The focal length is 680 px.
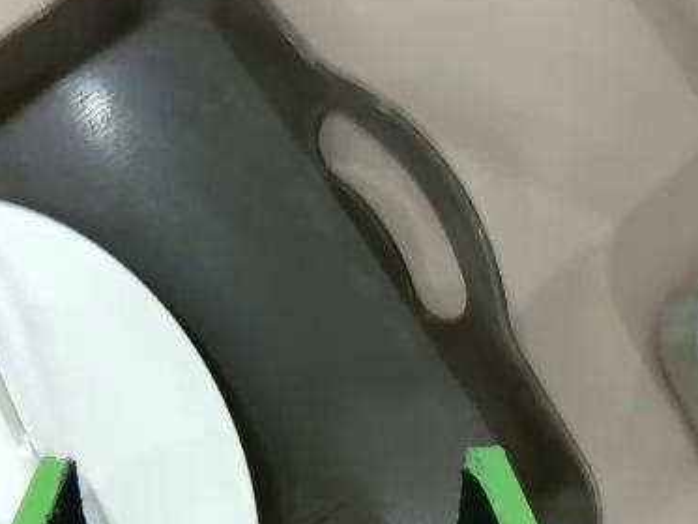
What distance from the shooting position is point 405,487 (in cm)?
24.1

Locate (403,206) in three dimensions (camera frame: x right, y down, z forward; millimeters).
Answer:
(21, -21, 259)

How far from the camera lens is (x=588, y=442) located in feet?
0.814

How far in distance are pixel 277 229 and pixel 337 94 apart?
55 mm

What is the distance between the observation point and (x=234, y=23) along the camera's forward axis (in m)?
0.255

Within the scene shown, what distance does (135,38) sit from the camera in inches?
10.27

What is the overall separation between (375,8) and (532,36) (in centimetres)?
6.7

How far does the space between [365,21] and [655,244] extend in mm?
149

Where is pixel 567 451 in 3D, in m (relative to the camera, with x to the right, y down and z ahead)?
(0.077, 0.065, 0.222)

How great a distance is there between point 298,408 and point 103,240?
10.0cm

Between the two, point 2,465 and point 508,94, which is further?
point 508,94

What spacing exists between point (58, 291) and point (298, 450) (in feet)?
0.346

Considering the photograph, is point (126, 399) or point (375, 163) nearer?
point (126, 399)

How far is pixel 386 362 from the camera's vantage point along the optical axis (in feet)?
0.810

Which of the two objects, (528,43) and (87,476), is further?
(528,43)

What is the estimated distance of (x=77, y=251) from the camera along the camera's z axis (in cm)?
23.1

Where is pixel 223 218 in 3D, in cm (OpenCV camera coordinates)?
(-4.7, -1.7, 25.4)

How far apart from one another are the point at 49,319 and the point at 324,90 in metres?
0.130

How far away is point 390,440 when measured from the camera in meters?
0.243

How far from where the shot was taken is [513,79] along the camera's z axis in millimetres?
267

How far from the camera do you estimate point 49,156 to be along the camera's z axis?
10.12 inches
